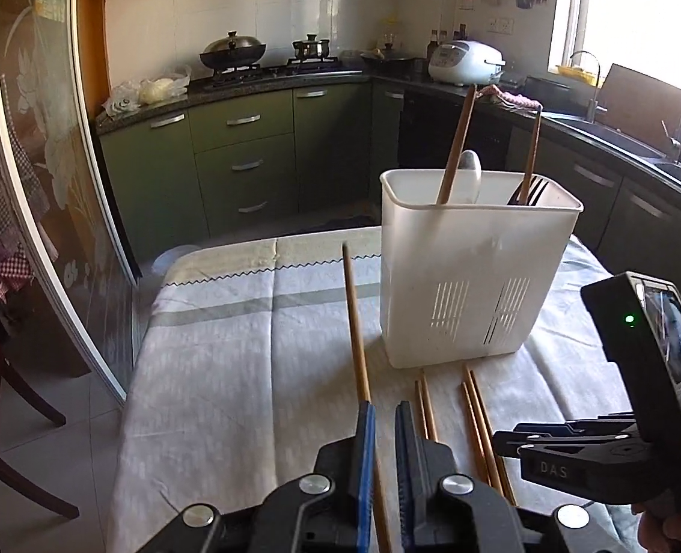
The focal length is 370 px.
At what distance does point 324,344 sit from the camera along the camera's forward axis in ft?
1.11

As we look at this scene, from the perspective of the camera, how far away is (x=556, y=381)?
286 mm

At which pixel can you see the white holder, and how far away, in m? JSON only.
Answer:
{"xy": [470, 283], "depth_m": 0.255}

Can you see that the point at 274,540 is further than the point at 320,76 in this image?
No

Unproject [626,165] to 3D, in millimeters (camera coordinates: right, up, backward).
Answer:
(676, 299, -672)

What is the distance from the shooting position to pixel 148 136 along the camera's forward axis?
133.7 centimetres

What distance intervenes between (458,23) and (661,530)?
2.16 metres

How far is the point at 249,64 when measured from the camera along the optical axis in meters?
1.56

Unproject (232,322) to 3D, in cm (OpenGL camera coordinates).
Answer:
(-11.2, -4.5, -36.8)

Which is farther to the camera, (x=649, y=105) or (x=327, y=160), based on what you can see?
(x=327, y=160)

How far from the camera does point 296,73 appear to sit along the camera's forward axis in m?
1.60

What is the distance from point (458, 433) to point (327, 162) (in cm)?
170.5

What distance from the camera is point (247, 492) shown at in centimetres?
22.4

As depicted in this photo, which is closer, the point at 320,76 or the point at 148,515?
the point at 148,515

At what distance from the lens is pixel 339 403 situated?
0.28 metres

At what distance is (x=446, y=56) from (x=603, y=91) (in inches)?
26.31

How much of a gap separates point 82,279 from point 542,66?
1.93 meters

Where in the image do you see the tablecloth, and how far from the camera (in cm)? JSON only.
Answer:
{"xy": [241, 373], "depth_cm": 31.5}

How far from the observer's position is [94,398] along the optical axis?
3.625ft
